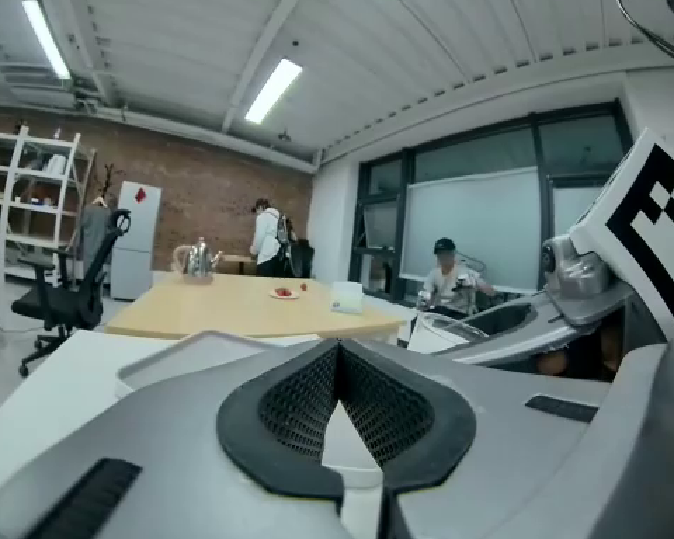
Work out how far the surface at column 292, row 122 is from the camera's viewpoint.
It's 2705 mm away.
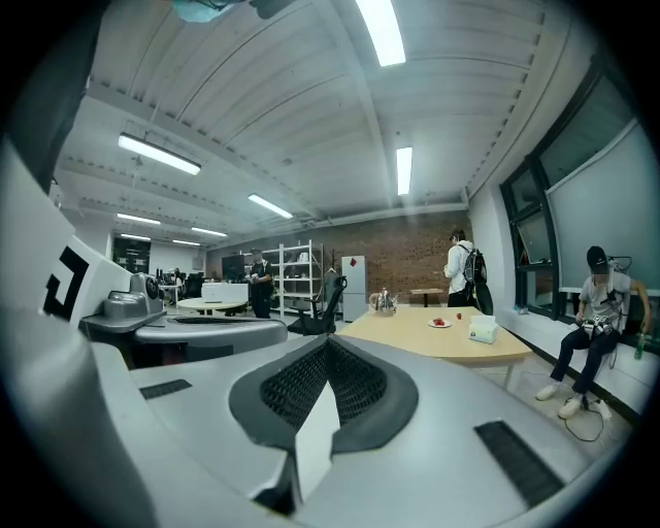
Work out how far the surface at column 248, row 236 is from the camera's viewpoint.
It's 5686 mm away.
